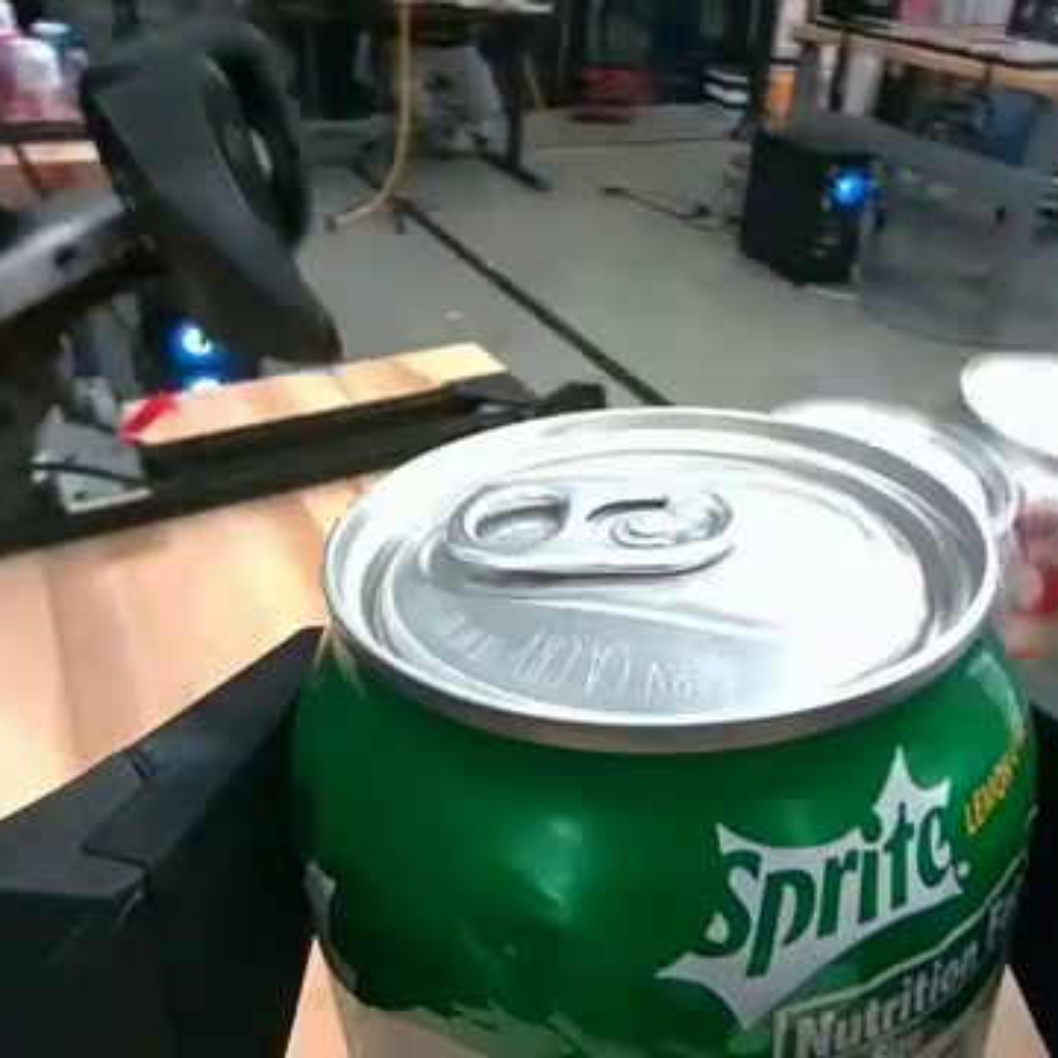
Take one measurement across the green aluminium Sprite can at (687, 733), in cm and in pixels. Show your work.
True size ≈ 5.9 cm
Edges: (298, 733), (1027, 733)
Apparent size = 1027 - 298 = 729 px
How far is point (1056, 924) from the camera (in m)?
0.082
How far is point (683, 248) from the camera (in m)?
3.791
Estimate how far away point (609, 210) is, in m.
4.172
